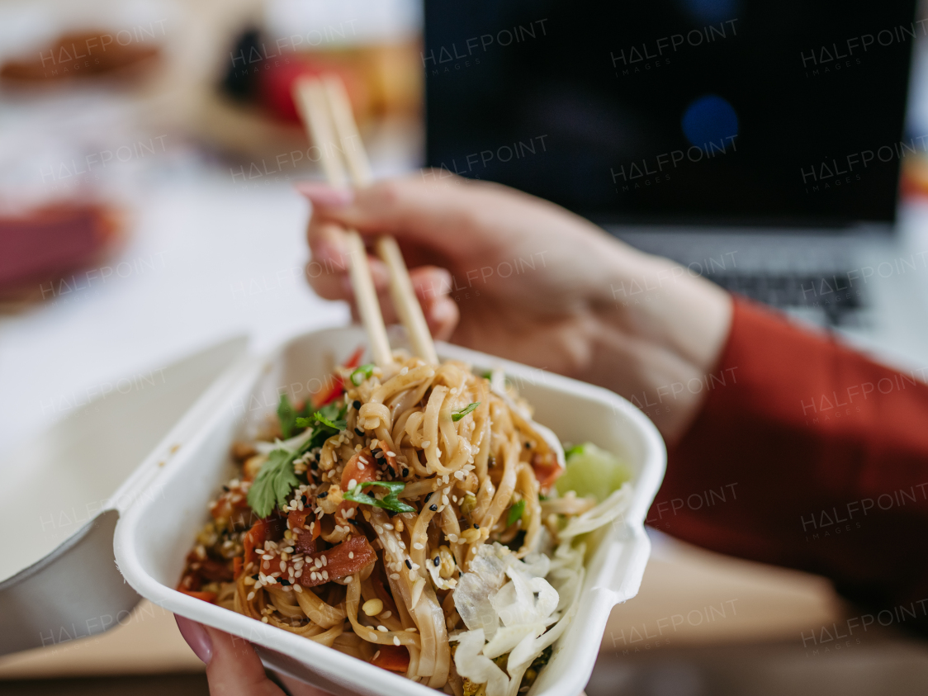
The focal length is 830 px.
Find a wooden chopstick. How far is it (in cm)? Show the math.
Pixel: (353, 241)
Edge pixels: (305, 76), (387, 366)
Size in pixels = √((387 - 305)² + (366 - 76)²) = 301 px
Actual size ≈ 10.5 cm
Depth = focal length · actual size / size in pixels = 830 · 10.5 / 301 = 29.0 cm
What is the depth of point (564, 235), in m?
0.309
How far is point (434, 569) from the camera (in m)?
0.198
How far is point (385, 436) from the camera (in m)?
0.202
